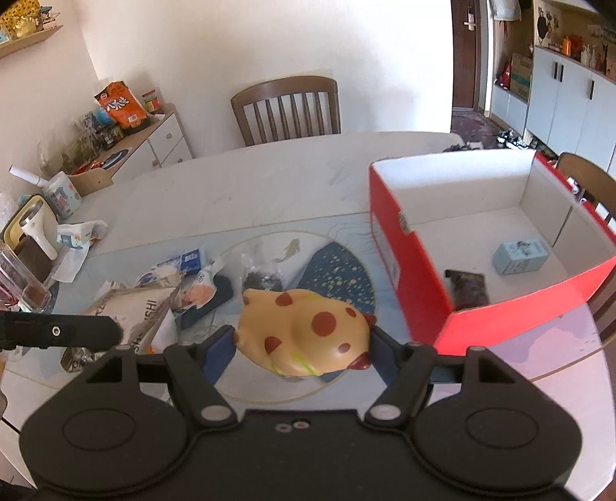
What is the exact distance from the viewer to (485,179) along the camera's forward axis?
0.319 metres

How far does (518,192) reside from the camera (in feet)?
1.102

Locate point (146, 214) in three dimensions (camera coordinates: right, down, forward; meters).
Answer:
(-0.319, -0.096, 0.497)

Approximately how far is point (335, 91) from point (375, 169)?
33.74 inches

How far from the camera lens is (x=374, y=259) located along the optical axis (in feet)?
1.110

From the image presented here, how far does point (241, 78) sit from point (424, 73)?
73.6 centimetres

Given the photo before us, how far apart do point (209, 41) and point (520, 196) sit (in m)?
1.130

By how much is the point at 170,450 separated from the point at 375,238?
0.336 meters

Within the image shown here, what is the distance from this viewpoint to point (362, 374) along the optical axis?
0.254 meters

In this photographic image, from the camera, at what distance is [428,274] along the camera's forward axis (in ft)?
0.647

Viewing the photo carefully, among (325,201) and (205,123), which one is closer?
(325,201)

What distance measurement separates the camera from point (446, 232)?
1.132 feet

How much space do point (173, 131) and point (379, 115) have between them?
87.2 cm

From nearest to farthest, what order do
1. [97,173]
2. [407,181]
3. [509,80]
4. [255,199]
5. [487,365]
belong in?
1. [487,365]
2. [407,181]
3. [255,199]
4. [97,173]
5. [509,80]

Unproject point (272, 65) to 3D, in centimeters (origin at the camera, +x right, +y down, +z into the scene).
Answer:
(-13.4, -76.2, 91.2)

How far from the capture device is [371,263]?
1.101ft

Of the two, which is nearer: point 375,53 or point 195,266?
point 195,266

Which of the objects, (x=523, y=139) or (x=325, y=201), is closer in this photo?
(x=325, y=201)

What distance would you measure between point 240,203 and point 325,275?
0.210 m

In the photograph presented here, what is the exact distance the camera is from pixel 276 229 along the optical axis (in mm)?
397

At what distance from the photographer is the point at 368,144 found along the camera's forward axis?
0.529 meters

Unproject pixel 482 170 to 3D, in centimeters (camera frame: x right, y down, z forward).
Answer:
(22.7, -12.1, 30.8)

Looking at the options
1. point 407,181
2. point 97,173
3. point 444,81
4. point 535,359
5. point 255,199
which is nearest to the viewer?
point 535,359
